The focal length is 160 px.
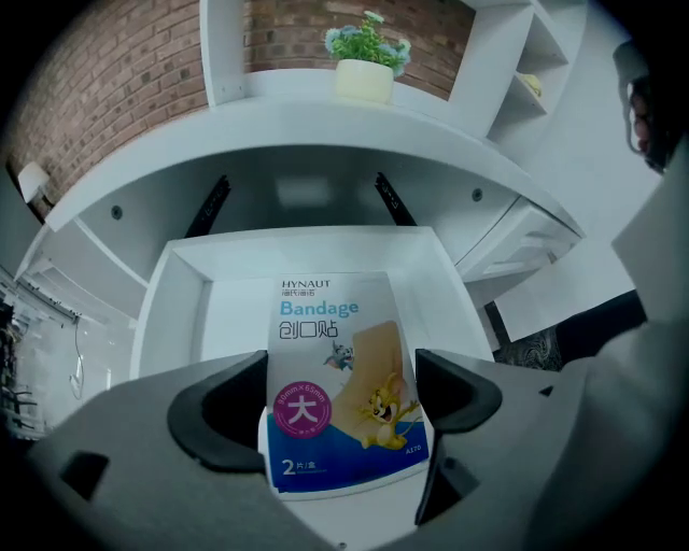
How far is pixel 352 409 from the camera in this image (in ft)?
0.253

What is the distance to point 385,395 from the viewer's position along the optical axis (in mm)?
82

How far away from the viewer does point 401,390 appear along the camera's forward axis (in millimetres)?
83

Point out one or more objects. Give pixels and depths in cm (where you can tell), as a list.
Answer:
- bandage box [342,366]: 9.0 cm
- open drawer [184,287]

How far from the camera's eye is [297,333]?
3.83 inches

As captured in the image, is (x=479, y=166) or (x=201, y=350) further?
(x=201, y=350)

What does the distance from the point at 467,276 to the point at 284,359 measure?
23.7 centimetres

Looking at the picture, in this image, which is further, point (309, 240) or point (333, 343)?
point (309, 240)

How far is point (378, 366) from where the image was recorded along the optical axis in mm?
92

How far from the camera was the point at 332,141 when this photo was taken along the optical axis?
0.168 feet

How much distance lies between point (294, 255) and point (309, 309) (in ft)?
0.329

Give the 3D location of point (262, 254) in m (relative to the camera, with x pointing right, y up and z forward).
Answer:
(-0.096, 0.022, 0.178)

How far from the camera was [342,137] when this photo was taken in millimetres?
51

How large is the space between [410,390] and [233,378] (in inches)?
3.82

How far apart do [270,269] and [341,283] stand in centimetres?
12.4

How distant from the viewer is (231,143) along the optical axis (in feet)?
0.142

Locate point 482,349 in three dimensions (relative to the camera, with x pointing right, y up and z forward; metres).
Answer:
(0.134, -0.074, 0.121)

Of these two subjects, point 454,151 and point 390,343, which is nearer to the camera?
point 454,151
